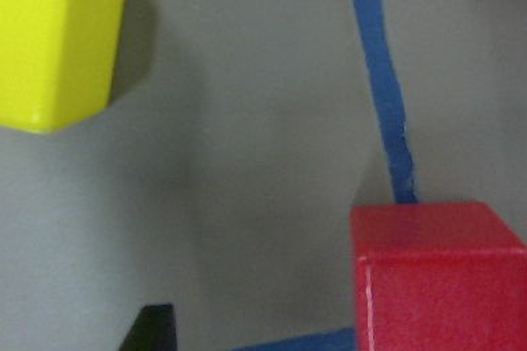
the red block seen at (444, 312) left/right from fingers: right 2.4 centimetres
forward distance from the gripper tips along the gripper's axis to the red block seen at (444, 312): 1.7 centimetres
